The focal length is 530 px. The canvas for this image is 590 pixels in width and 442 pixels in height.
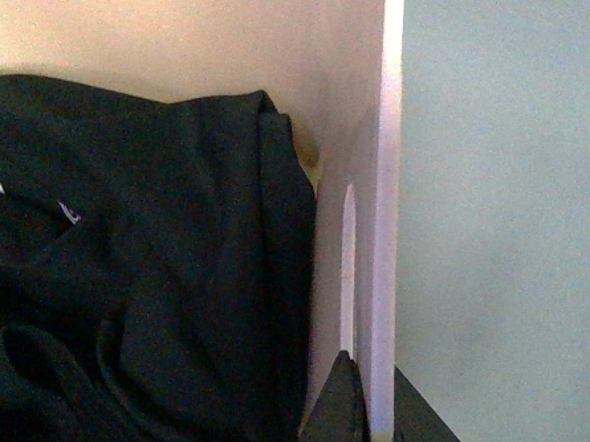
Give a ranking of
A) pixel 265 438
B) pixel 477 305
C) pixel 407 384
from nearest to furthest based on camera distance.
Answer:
pixel 407 384 < pixel 265 438 < pixel 477 305

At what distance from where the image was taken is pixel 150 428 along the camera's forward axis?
223mm

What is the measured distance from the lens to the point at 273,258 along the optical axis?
0.784ft

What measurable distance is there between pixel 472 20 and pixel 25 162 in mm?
316

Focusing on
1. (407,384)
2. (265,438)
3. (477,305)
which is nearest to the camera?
(407,384)

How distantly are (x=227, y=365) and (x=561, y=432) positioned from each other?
0.232m

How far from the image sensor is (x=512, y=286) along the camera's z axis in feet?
1.137

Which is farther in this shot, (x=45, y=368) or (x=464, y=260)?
(x=464, y=260)

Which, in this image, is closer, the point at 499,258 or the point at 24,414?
the point at 24,414

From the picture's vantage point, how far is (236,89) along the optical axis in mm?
259

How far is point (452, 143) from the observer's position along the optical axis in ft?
1.211

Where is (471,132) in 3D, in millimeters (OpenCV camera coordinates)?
(124, -62, 371)

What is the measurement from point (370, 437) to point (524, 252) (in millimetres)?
312

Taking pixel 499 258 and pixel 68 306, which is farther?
pixel 499 258

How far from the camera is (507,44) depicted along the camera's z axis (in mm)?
387

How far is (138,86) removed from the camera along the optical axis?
27.4cm

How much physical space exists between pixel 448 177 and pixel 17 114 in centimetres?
26.3

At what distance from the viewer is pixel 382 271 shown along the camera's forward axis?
0.077 meters

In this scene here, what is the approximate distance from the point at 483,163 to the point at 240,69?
7.84 inches

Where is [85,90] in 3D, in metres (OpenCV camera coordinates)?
(-0.108, -0.067, 0.276)

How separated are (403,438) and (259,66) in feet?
0.650

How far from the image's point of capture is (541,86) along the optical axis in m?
0.380

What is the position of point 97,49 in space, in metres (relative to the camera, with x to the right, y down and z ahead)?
(-0.093, -0.081, 0.254)
